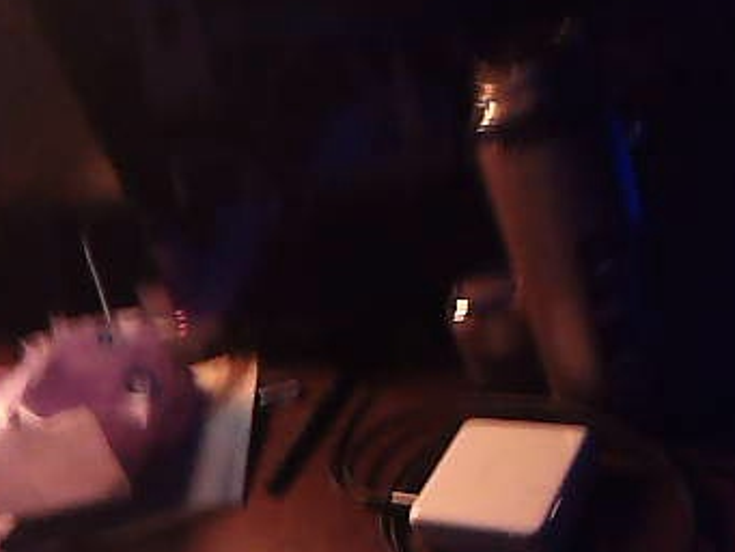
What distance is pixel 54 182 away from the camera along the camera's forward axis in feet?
2.609

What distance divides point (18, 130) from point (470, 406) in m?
0.416

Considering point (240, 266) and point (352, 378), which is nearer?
point (352, 378)

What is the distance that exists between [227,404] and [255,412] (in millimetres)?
20

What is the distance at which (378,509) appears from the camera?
550 mm

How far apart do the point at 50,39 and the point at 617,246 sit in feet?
1.420

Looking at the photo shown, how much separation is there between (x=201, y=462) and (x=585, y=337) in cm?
26.7

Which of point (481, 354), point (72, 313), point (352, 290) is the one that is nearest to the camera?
point (481, 354)

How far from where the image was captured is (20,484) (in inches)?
24.22

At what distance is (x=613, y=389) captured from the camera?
0.527 meters

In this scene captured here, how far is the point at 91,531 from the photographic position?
0.616 m

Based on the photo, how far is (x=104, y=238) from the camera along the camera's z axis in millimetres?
802

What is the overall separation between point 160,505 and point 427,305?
9.34 inches

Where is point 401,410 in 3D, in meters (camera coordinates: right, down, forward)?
(0.022, 0.087, 0.625)

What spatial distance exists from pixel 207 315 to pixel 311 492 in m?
0.236

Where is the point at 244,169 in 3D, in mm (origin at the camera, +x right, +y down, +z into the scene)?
(-116, -101, 951)

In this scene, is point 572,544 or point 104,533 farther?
point 104,533

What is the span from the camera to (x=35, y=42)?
0.715 metres

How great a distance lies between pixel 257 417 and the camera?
0.671m

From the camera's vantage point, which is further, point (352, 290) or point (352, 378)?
point (352, 290)

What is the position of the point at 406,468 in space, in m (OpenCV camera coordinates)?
(0.023, 0.113, 0.568)

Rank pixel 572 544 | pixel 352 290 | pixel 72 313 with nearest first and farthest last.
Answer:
pixel 572 544 < pixel 352 290 < pixel 72 313

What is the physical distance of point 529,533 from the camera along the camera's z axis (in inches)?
18.01
